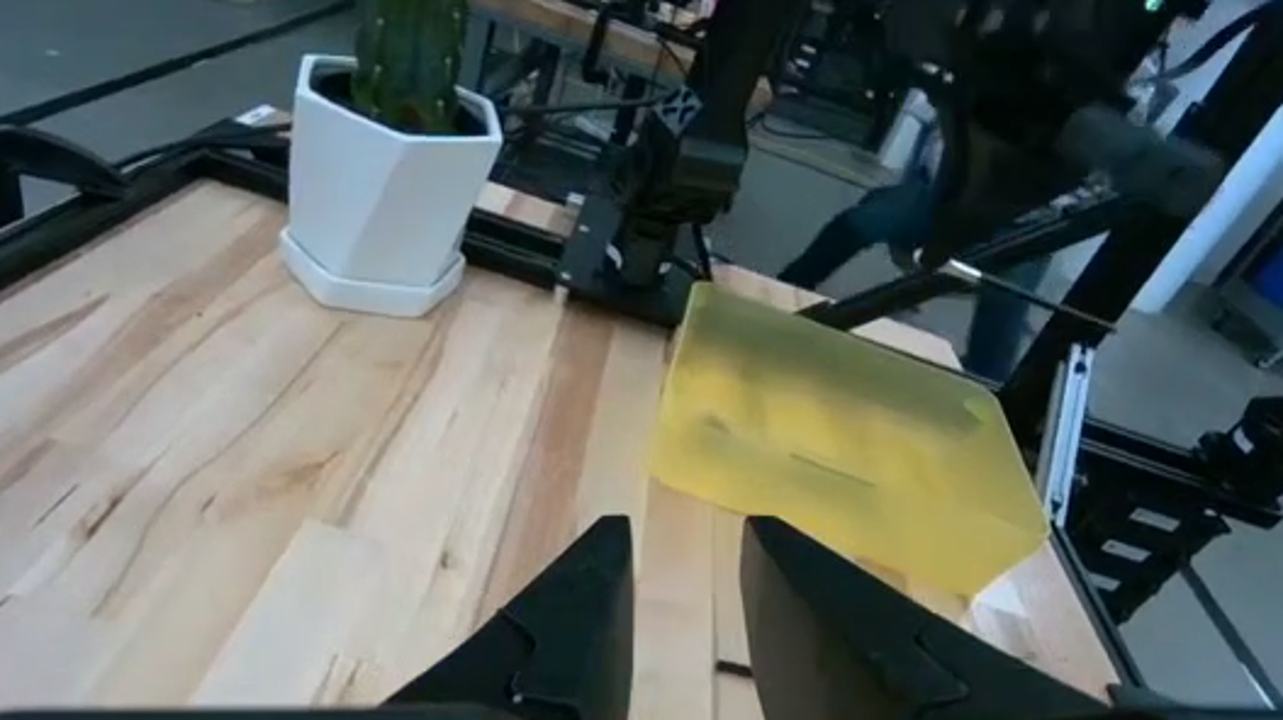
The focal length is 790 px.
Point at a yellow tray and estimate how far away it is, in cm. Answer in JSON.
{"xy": [824, 434], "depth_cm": 61.0}
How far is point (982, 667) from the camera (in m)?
0.064
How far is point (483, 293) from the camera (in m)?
0.631
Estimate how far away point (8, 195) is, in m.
0.527
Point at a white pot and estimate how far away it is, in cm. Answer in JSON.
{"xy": [385, 186], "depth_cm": 49.7}
